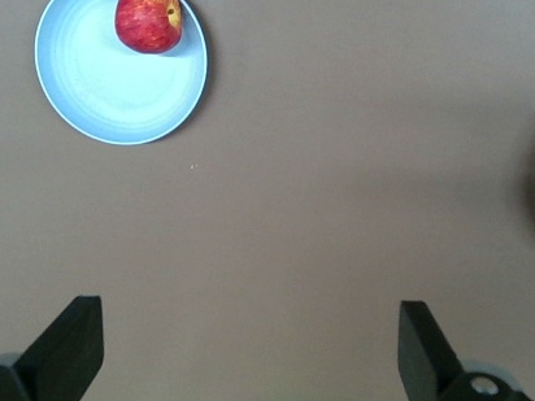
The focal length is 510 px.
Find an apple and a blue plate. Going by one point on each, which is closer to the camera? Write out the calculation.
Apple: at (147, 13), depth ≈ 50.8 cm
Blue plate: at (121, 95), depth ≈ 59.8 cm
Depths: 50.8 < 59.8
Closer: apple
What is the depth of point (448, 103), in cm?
59.2
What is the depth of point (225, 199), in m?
0.626
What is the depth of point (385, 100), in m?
0.594
